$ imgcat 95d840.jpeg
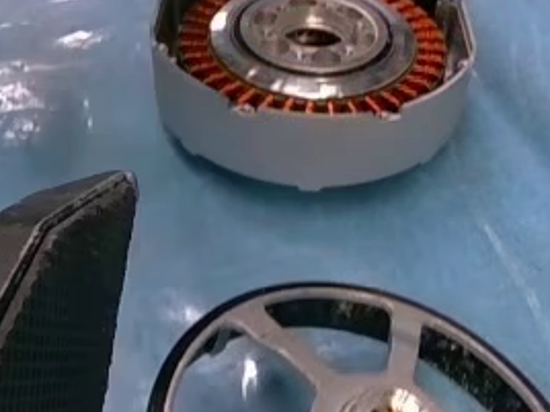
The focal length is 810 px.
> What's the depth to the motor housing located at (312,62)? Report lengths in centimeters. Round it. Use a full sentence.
The z-distance from the camera to the motor housing located at (312,62) is 22 centimeters.
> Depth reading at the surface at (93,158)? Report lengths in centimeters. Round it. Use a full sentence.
From where the picture was taken, the surface at (93,158) is about 23 centimeters away.
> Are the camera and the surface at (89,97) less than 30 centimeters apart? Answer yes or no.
Yes.
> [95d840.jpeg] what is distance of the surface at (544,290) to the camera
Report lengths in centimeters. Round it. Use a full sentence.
The distance from the camera to the surface at (544,290) comes out to 20 centimeters.
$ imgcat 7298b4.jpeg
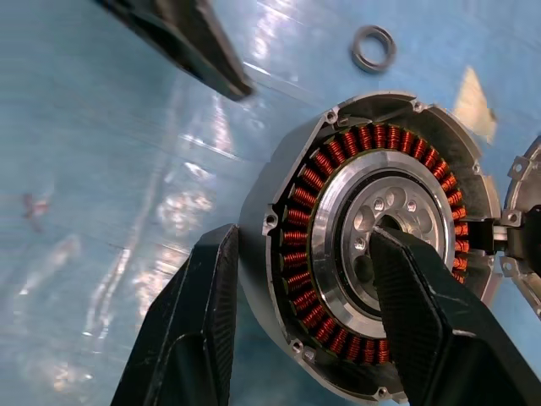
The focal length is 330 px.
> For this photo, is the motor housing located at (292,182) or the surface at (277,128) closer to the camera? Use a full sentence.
Between the motor housing located at (292,182) and the surface at (277,128), the one more in the foreground is the motor housing located at (292,182).
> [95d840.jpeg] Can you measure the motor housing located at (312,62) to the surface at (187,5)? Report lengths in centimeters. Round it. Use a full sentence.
A string stretched from the motor housing located at (312,62) to the surface at (187,5) would measure 5 centimeters.
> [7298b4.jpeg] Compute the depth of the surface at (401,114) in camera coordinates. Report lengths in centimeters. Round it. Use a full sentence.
From the look of it, the surface at (401,114) is 11 centimeters from the camera.
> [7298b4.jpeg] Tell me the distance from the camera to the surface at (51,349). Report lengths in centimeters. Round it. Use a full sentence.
From the lens, the surface at (51,349) is about 11 centimeters away.
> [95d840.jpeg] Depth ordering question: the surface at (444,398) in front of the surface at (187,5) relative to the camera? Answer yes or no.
Yes.
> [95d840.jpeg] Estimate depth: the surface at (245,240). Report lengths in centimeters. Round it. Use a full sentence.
Measured from the camera, the surface at (245,240) is 21 centimeters away.
